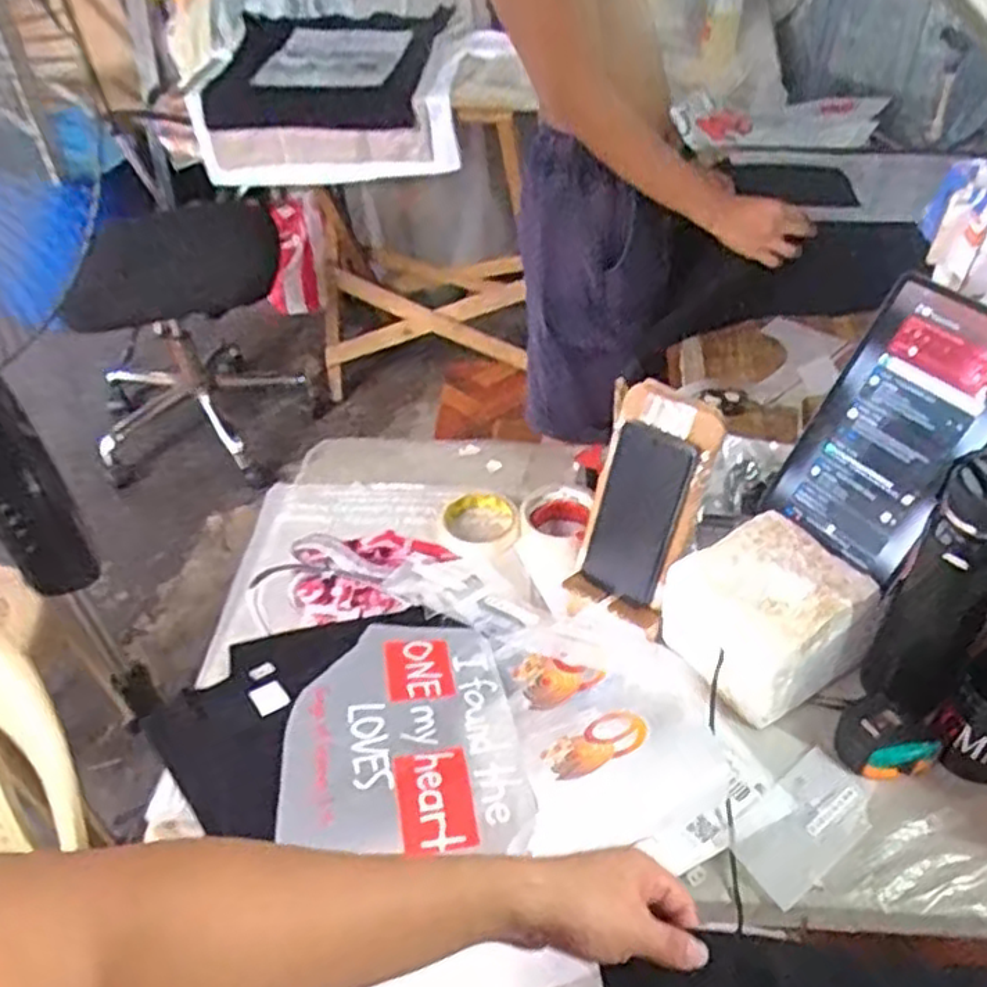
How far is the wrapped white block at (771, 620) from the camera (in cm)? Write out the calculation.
Edge pixels: (690, 553), (826, 688)
Physical span across the view ~ 18.5 cm
Span in pixels = sqrt((826 - 690)**2 + (688 - 553)**2) = 192 px
Focal length ~ 860 px
Depth = focal length * physical span / span in pixels = 860 * 18.5 / 192 = 82.9 cm
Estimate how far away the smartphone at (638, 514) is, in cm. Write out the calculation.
Edge pixels: (656, 427), (601, 598)
Physical span across the view ~ 17.1 cm
Span in pixels = sqrt((656 - 601)**2 + (598 - 427)**2) = 180 px
Depth = focal length * physical span / span in pixels = 860 * 17.1 / 180 = 81.7 cm
